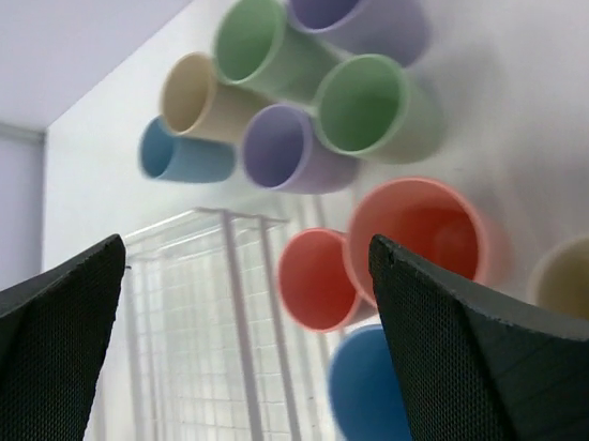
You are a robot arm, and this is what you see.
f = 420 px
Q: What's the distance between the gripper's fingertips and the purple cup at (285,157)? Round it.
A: Approximately 29 cm.
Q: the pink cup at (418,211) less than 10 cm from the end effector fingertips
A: No.
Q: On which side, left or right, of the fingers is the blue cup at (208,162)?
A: Left.
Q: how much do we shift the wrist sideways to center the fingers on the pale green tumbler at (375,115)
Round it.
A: 12 cm to the right.
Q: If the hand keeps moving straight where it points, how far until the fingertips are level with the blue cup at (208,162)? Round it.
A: Approximately 27 cm.
